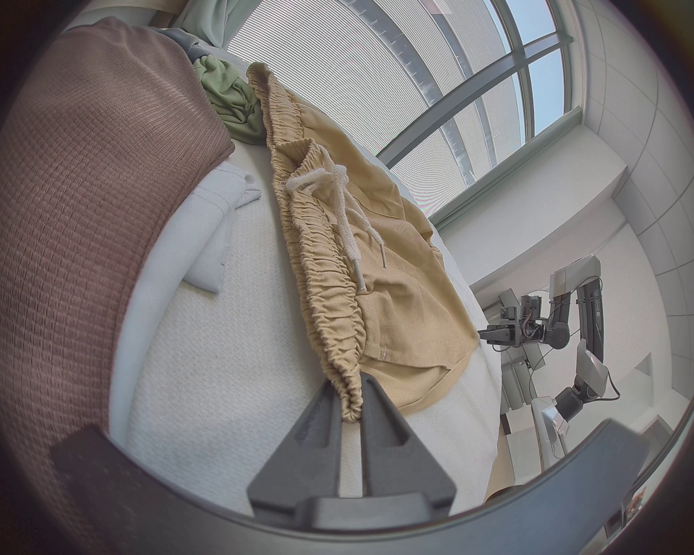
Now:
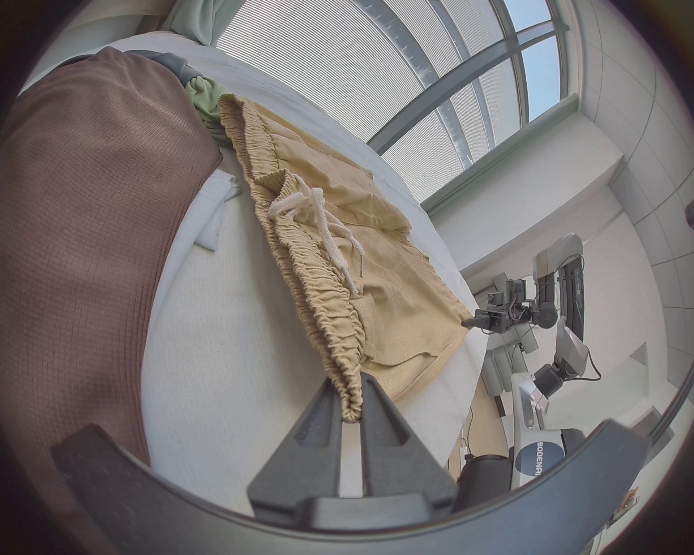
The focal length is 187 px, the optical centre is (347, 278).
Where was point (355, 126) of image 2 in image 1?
[359, 141]
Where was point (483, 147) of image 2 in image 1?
[485, 162]
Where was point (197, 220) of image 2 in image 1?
[188, 238]
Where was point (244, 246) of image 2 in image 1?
[268, 282]
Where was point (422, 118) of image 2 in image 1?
[426, 135]
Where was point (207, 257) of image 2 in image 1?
[207, 306]
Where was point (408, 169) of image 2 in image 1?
[412, 187]
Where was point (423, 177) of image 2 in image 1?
[427, 194]
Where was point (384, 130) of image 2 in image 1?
[389, 147]
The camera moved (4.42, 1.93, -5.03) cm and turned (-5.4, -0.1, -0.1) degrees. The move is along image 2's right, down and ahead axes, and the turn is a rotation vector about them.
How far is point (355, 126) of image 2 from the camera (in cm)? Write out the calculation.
Same point in image 1: (359, 141)
Lens distortion: too large to triangulate
Depth by eye ~ 115.1 cm
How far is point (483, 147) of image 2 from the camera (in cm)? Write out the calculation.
Same point in image 1: (485, 162)
Lens distortion: too large to triangulate
Depth by eye ~ 140.0 cm
